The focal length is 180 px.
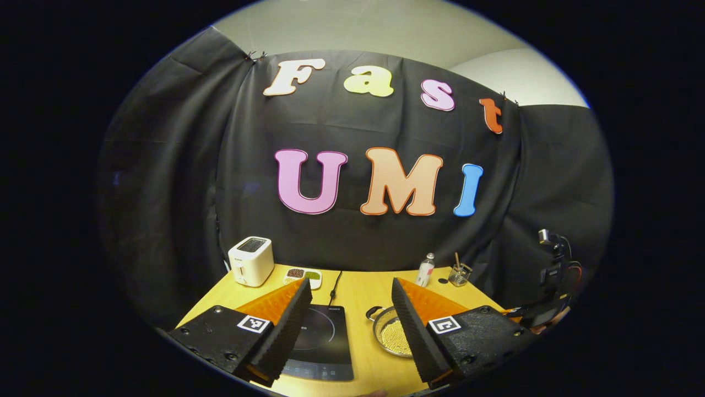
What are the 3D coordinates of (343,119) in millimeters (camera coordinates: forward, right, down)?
(652, -39, -382)

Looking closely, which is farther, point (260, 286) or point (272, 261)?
point (272, 261)

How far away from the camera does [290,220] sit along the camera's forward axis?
0.725 meters

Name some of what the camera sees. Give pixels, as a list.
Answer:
- cooktop [325,342]
- pot [392,333]

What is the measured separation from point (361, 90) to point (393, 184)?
19.59 inches

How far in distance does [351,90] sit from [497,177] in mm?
860

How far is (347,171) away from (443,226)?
1.713 feet

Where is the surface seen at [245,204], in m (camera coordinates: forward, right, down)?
(0.710, -0.499, 0.018)

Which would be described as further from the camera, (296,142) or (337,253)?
(337,253)

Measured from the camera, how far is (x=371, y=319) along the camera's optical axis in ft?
1.371

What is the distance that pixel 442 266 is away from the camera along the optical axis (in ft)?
2.574

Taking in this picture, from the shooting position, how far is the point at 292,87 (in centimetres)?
62.7

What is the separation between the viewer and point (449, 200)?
2.322 feet

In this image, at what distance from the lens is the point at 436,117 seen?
2.116 feet

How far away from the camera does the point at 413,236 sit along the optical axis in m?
0.740

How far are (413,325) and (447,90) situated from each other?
99.7cm

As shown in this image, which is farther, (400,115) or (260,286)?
(400,115)

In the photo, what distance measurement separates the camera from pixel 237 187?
2.263 feet
